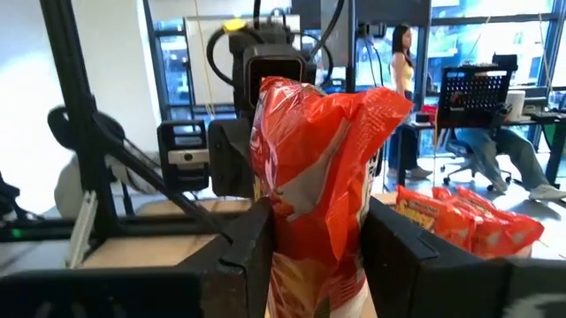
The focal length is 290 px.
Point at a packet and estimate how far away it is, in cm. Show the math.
Position in the image: (433, 213)
Edges: (398, 194), (473, 235)
Size in the image = √((473 - 398)² + (235 - 194)²) = 85 px
Physical size ≈ 12.3 cm
Depth = focal length × physical size / size in the image = 290 × 12.3 / 85 = 42.0 cm
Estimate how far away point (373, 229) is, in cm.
8.3
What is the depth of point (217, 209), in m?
0.670
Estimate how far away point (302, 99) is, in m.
0.089
